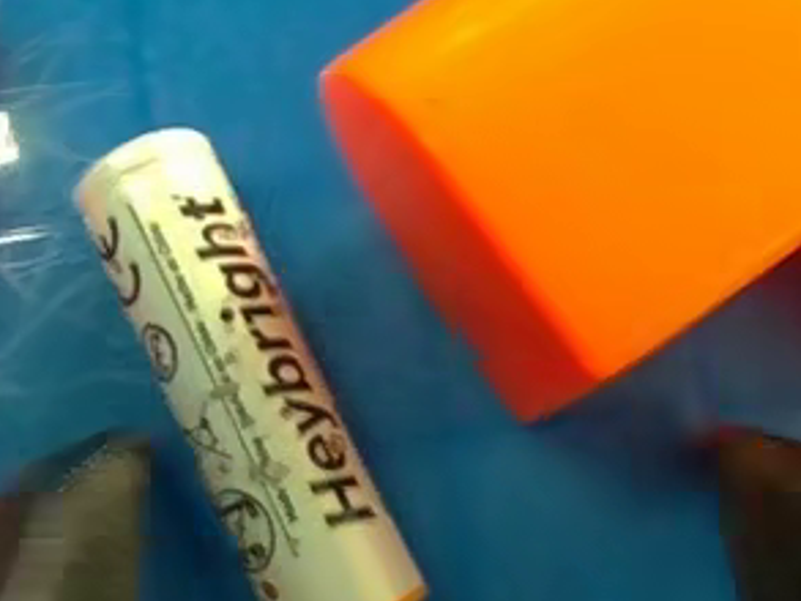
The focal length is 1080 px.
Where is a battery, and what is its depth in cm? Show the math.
Location: (326, 561)
Opposite edges: (181, 424), (314, 361)
Size in pixels = √((314 − 181)² + (424 − 361)²) = 147 px
Real size ≈ 1.3 cm
Depth = focal length × real size ÷ size in pixels = 1080 × 1.3 ÷ 147 = 9.6 cm
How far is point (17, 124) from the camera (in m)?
0.112
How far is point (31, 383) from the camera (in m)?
0.109
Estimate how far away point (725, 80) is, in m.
0.075
